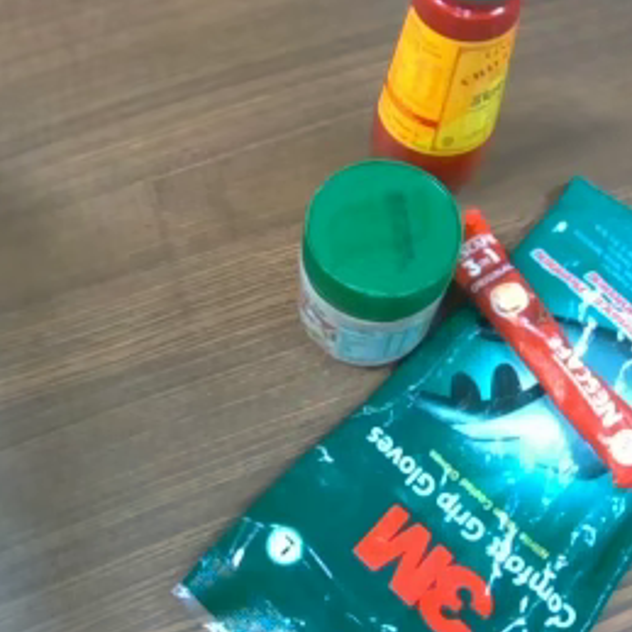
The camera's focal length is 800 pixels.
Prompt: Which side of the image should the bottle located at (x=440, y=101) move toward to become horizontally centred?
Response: Left

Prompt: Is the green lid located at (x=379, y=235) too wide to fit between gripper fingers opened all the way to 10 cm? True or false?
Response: False

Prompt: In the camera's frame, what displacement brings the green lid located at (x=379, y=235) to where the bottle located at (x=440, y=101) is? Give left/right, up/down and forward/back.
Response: Right 3.1 cm, up 6.2 cm, forward 3.2 cm

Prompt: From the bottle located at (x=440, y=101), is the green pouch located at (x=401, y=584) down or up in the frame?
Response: Down

